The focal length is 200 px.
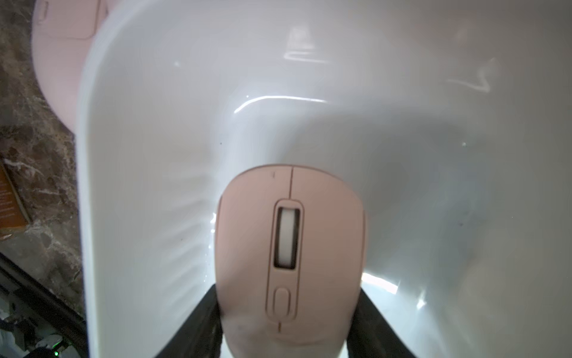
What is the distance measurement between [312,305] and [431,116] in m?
0.090

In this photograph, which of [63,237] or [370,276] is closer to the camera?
[370,276]

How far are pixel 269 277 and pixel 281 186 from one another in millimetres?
29

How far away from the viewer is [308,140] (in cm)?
10.6

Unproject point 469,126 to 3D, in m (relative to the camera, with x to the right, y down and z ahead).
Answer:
(0.081, -0.021, 0.088)

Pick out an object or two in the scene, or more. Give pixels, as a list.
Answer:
- long white plastic box [139, 155]

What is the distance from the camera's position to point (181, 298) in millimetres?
136

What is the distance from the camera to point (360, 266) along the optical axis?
69 millimetres

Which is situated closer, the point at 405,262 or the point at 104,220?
the point at 104,220

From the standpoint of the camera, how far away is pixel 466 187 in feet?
0.304

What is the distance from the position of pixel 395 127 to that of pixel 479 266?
0.246 feet

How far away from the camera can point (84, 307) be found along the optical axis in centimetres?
21.1

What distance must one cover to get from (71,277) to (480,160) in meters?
0.345

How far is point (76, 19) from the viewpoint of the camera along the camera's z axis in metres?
0.100

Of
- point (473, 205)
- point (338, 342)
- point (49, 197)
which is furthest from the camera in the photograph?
point (49, 197)

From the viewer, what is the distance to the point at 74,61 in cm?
10.2

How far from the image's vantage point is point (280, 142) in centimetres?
10.8

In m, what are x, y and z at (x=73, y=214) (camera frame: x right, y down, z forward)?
(-0.198, 0.032, 0.188)
